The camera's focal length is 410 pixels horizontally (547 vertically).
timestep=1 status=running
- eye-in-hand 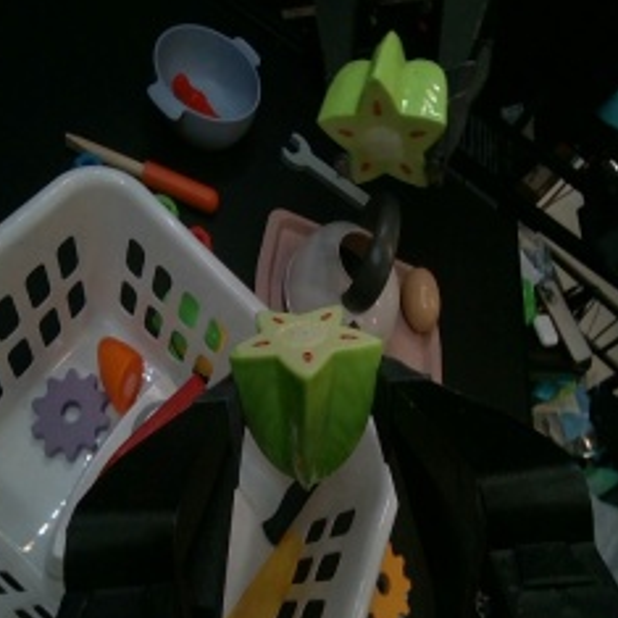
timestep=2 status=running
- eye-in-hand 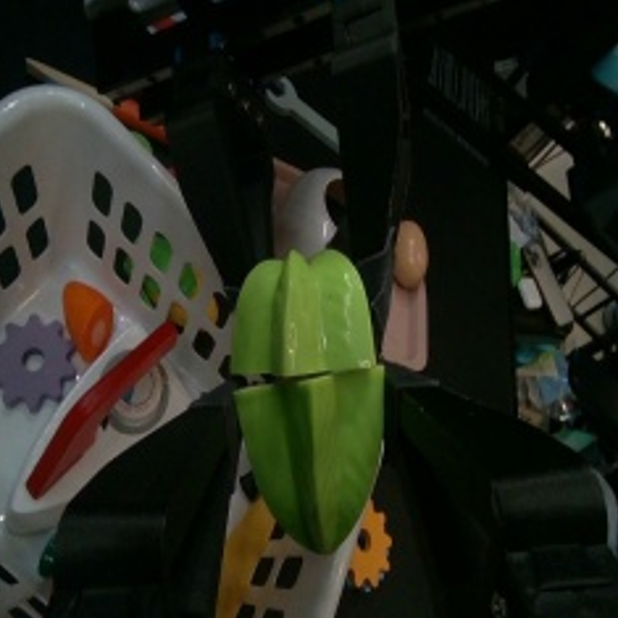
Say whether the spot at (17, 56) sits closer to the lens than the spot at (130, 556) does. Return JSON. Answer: {"estimate": false}
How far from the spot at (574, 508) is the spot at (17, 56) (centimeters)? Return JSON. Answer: {"estimate_cm": 47.2}
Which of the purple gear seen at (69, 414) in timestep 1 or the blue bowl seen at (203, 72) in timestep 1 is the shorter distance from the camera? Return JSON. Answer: {"estimate": "purple gear"}
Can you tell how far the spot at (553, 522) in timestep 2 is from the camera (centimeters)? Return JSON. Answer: {"estimate_cm": 7.2}
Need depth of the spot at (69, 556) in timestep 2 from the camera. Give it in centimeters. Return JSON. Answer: {"estimate_cm": 6.8}
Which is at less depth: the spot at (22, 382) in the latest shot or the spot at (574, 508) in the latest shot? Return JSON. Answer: {"estimate": "spot at (574, 508) in the latest shot"}
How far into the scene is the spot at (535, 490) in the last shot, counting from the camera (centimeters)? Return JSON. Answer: {"estimate_cm": 7.3}
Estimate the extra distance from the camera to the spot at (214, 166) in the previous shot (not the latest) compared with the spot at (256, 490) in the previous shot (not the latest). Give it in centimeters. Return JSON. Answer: {"estimate_cm": 12.7}
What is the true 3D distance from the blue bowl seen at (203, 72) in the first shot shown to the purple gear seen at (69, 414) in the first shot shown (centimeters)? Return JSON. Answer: {"estimate_cm": 34.7}
